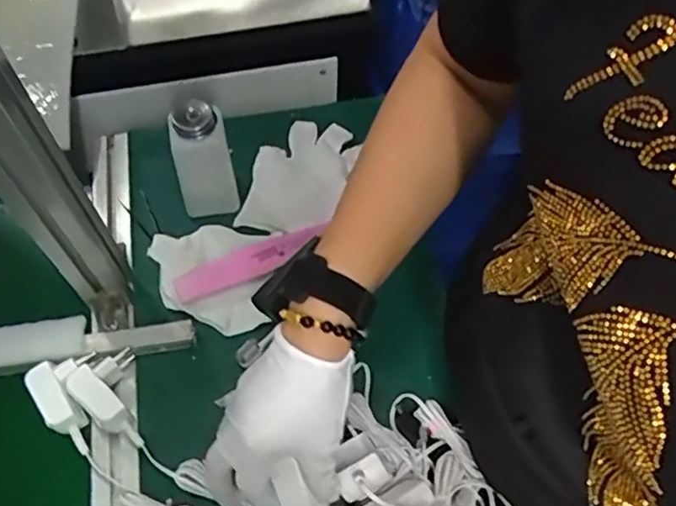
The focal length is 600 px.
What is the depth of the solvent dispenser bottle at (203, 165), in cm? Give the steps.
Opposite edges: (189, 100), (215, 216)
Actual size ≈ 11.2 cm
Apparent size = sqrt((215 - 189)^2 + (216 - 100)^2) = 119 px
Distance from the camera = focal length * actual size / apparent size = 600 * 11.2 / 119 = 56.5 cm
